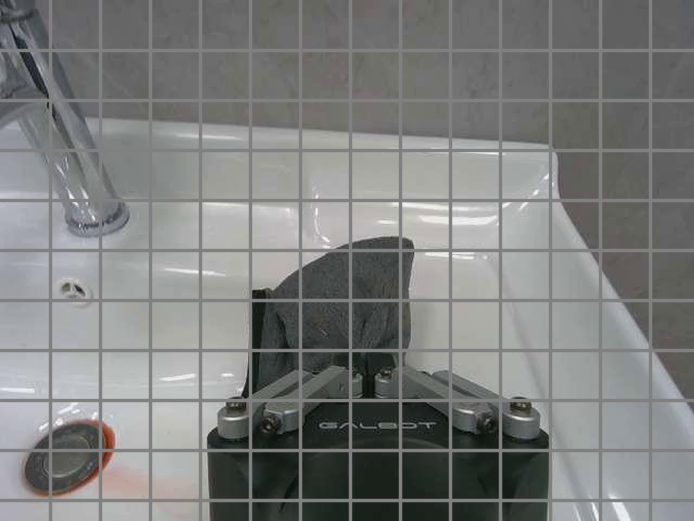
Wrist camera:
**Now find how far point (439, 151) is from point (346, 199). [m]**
0.089 metres

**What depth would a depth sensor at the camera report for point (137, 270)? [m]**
0.329 metres

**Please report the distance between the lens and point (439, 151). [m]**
0.357 metres

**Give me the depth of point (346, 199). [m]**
0.376 metres

